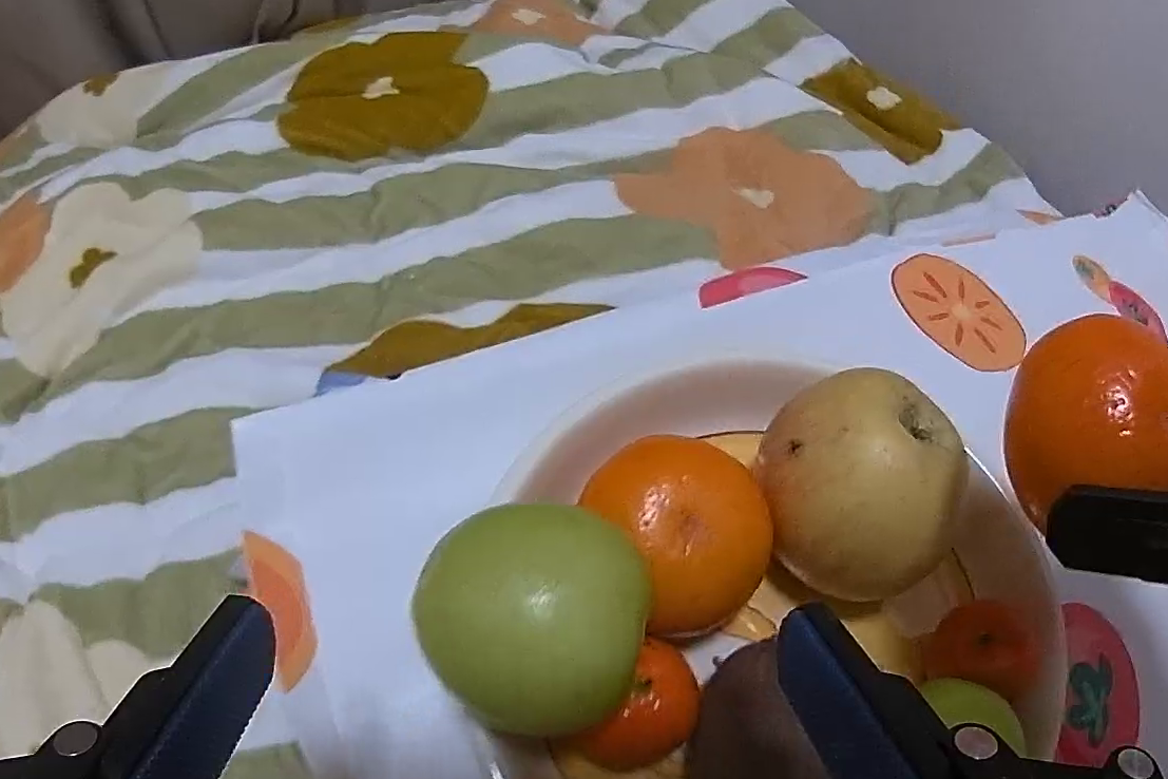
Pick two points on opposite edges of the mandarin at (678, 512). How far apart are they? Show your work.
Actual size ≈ 5.7 cm
Edge pixels: (639, 439), (733, 615)
Size in pixels = √((733 − 639)² + (615 − 439)²) = 200 px
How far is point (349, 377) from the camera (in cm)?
49.1
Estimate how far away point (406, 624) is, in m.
0.201
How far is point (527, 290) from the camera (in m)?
0.556
